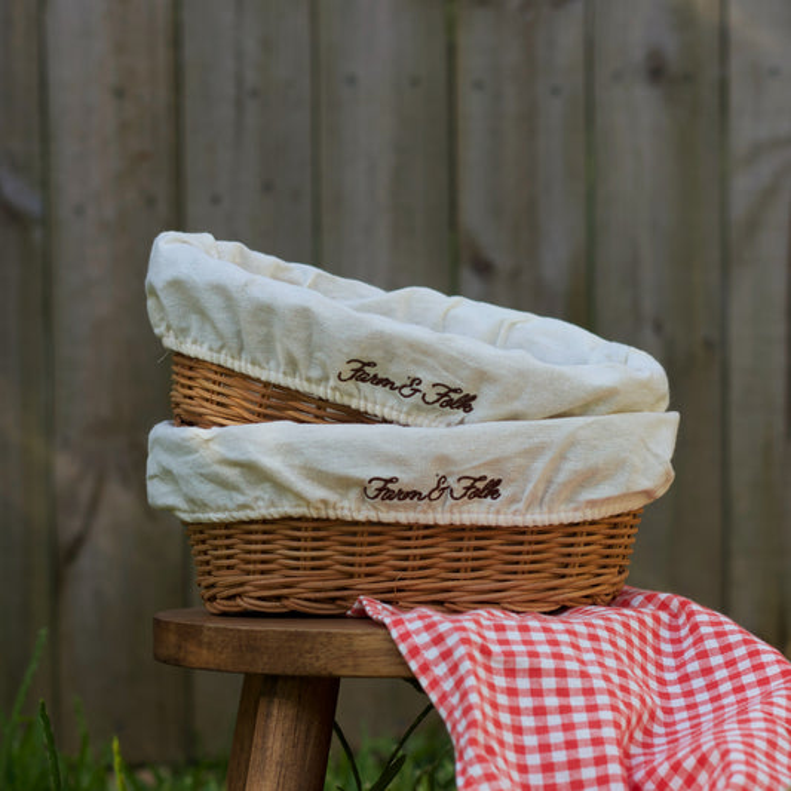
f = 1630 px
Would you say the stool seat at x=278, y=684 sits under 300cm away from the camera?
Yes.
Between the surface at x=232, y=373 and the stool seat at x=278, y=684, what's the distance? Round it.
23cm.
What's the camera's distance to the linen liner at x=419, y=471? Round it.
114cm.
In three-dimensional space, how far apart are the surface at x=399, y=582 and the linen liner at x=419, y=471? Round it.
8cm.
what depth is the surface at x=399, y=582 at
Round it.
116cm.
Camera-to-surface at x=469, y=545 range? Round it.
116cm.
